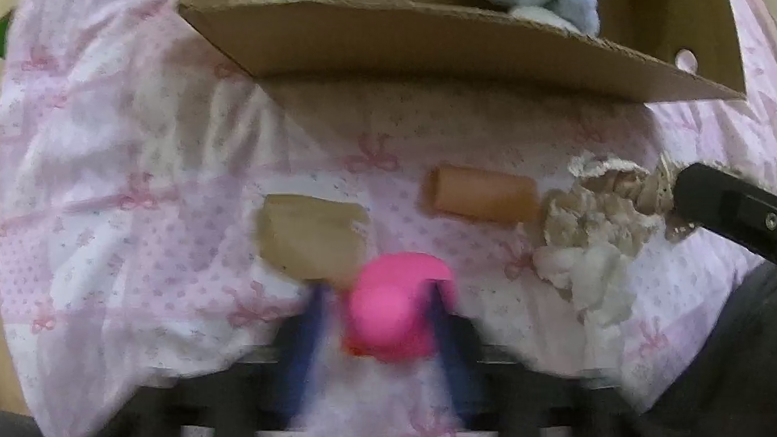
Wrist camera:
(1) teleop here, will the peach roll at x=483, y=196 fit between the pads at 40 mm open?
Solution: yep
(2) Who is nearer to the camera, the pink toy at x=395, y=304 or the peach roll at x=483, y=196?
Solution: the pink toy
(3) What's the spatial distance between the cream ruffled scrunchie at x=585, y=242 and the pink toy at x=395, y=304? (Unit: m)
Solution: 0.099 m
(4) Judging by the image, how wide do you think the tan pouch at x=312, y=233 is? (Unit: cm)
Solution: 5.0 cm
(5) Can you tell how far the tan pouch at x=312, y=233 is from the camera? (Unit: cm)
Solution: 14.1 cm
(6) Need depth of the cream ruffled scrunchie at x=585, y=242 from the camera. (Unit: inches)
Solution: 5.8 in
